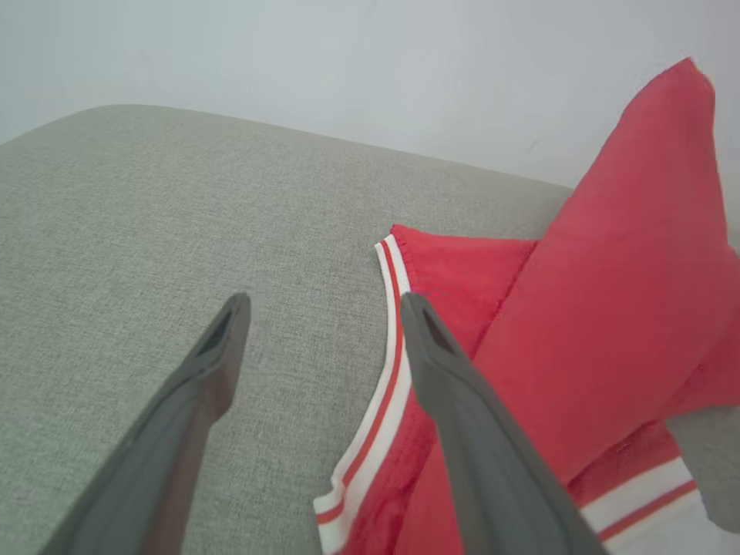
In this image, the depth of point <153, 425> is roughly 6cm.
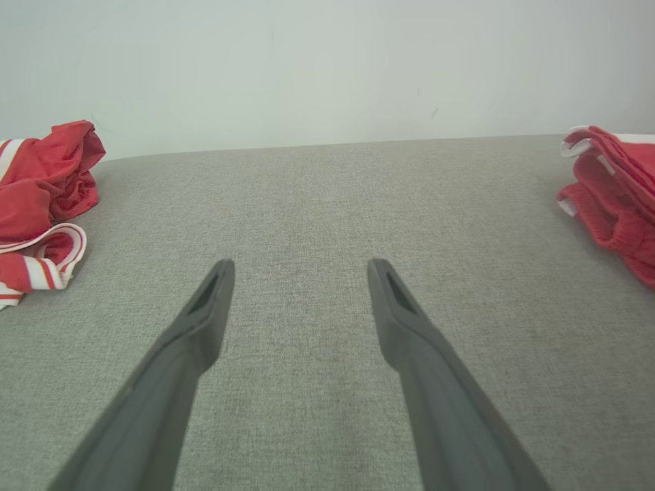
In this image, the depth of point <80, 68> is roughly 50cm.
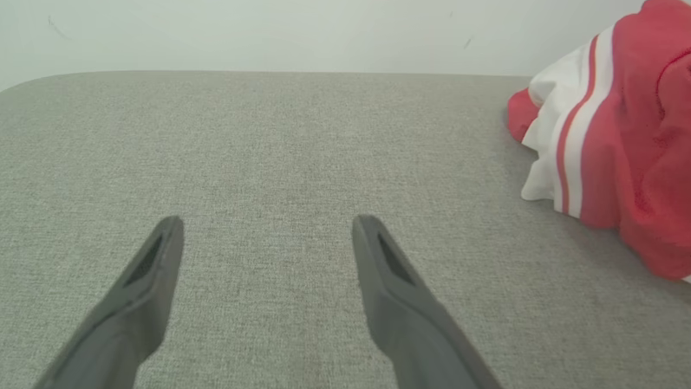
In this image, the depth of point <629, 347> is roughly 21cm.
